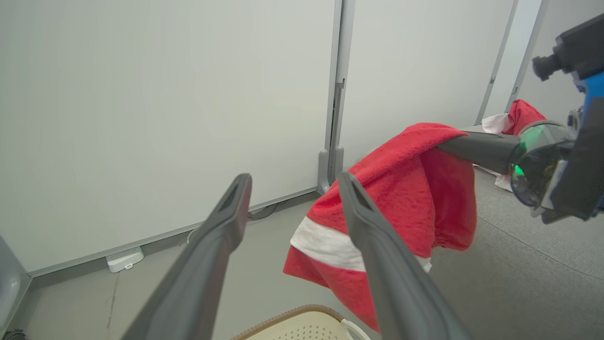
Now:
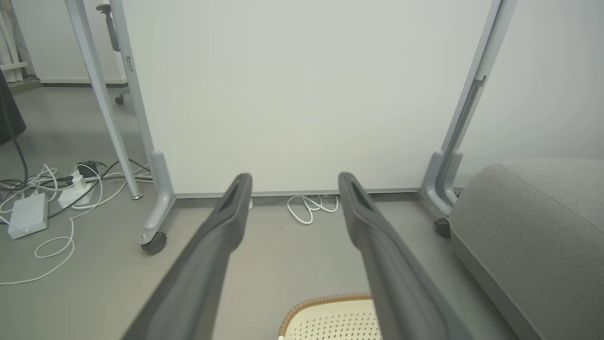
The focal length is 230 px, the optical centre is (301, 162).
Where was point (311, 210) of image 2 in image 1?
hidden
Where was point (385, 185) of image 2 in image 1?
[285, 192]
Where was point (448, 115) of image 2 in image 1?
[322, 117]
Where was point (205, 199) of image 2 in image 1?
[76, 266]
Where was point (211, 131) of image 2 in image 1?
[55, 183]
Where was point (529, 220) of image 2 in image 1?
hidden
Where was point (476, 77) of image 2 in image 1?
[337, 80]
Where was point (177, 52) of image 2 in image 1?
out of view
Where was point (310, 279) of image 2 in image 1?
[221, 319]
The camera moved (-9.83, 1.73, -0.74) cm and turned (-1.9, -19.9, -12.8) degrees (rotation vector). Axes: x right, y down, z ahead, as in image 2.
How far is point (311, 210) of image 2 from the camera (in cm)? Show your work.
In image 1: hidden, so can't triangulate
Depth by eye ~ 85.8 cm
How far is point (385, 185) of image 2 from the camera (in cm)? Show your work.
In image 1: (285, 192)
Lens distortion: small
Corrected for the turn = (285, 192) rotated by (1.9, 19.9, 12.8) degrees = (360, 190)
Shift in x = 360 - 385 = -25 px
Pixels from centre = 360 - 301 = 59 px
Depth = (focal length * move right - pixels from centre * move ahead) / shift = (230 * (-9.83) - 59 * (-0.74)) / (-25) = (-2260.9 - (-43.66)) / (-25) = -2217.24 / (-25) = 88.7 cm
